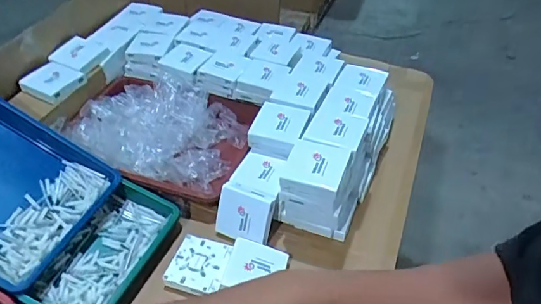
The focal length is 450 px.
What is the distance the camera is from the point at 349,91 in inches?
32.44

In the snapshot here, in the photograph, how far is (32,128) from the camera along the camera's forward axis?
75.7cm

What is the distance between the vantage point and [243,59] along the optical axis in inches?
36.25

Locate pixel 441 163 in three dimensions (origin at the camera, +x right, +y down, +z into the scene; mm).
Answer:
(680, 44, 1810)

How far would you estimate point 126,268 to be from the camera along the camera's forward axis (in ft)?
2.24

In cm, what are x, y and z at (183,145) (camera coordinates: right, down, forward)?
(-16.6, -1.1, 86.4)

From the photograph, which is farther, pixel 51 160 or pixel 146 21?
pixel 146 21

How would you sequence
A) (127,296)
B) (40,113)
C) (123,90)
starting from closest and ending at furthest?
1. (127,296)
2. (40,113)
3. (123,90)

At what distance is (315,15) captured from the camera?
238.2cm

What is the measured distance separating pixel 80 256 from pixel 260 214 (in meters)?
0.27

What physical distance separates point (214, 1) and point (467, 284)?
102.3 cm

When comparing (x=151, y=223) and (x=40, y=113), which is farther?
(x=40, y=113)

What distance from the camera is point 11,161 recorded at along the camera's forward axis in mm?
722

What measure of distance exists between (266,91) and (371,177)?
9.91 inches

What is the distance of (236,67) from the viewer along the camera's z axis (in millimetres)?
902

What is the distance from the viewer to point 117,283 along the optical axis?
2.175ft

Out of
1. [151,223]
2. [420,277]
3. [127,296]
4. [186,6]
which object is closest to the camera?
[420,277]

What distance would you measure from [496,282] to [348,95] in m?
0.47

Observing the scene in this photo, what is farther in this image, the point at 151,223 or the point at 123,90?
the point at 123,90

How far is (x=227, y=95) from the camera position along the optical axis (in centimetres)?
90.3

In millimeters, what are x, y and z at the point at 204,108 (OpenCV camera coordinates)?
(-128, -84, 880)

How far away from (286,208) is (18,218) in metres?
0.40

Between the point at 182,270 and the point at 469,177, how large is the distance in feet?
5.10
